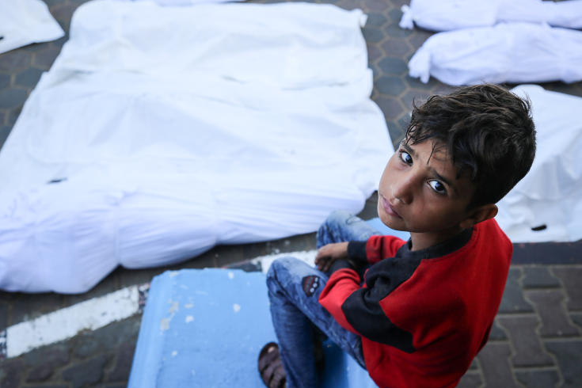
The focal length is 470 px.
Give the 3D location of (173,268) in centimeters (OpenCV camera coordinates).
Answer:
(-70, 45, 282)

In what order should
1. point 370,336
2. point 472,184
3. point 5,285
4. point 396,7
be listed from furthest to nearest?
point 396,7 → point 5,285 → point 370,336 → point 472,184

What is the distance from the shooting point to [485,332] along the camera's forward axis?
1301mm

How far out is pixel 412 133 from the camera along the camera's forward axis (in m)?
1.14

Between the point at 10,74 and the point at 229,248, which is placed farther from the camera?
the point at 10,74

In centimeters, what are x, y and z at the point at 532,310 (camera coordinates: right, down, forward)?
(133, 64, 253)

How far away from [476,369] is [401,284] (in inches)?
58.4

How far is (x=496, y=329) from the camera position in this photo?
8.07 ft

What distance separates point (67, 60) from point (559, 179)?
3528 mm

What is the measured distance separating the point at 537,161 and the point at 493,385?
1.36 m

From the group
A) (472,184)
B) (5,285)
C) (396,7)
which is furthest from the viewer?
(396,7)

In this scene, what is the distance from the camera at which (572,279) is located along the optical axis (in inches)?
105

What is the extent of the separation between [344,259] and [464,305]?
2.04 feet

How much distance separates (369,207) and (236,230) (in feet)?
3.00

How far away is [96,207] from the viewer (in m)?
2.57

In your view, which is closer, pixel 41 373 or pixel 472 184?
pixel 472 184

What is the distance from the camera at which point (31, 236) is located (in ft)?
8.27

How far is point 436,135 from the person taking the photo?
1.06 m

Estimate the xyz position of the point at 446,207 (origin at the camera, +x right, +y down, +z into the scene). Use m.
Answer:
(0.36, 0.03, 1.08)

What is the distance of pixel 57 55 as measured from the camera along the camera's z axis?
4111 mm

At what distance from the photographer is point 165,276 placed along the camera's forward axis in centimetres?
226

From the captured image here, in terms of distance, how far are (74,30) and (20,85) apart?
685mm

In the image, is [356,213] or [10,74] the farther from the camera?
[10,74]
